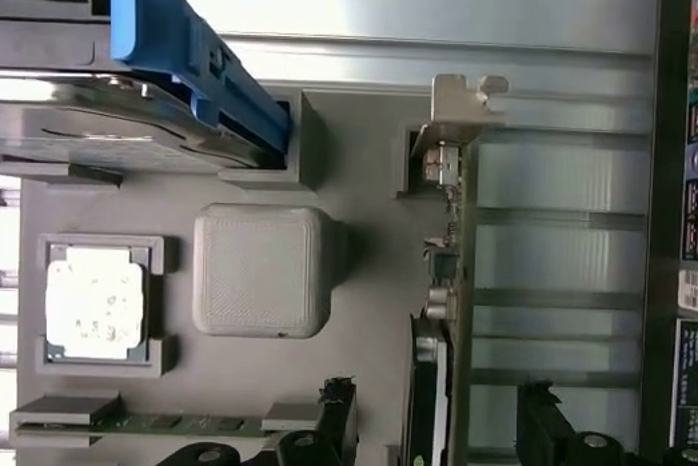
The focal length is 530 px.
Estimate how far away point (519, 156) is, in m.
0.258
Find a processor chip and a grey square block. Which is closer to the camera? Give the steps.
Processor chip: pixel (96, 301), depth ≈ 23.5 cm
Grey square block: pixel (263, 271), depth ≈ 11.1 cm
Compare the depths: 11.1 < 23.5
Answer: grey square block
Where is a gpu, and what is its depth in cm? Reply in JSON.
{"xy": [430, 447], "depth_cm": 17.9}
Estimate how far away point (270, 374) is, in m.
0.252
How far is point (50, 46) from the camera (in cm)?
10.1
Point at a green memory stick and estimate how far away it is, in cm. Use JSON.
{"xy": [183, 422], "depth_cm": 24.1}
